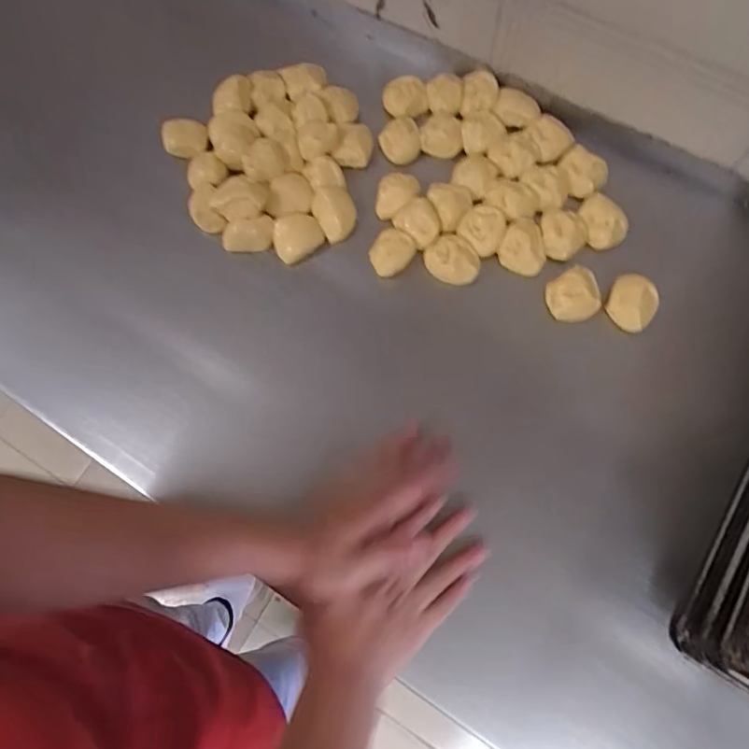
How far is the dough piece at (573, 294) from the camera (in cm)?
53.9
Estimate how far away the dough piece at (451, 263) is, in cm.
55.9
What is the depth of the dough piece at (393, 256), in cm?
57.0
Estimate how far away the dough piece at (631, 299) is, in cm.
53.5
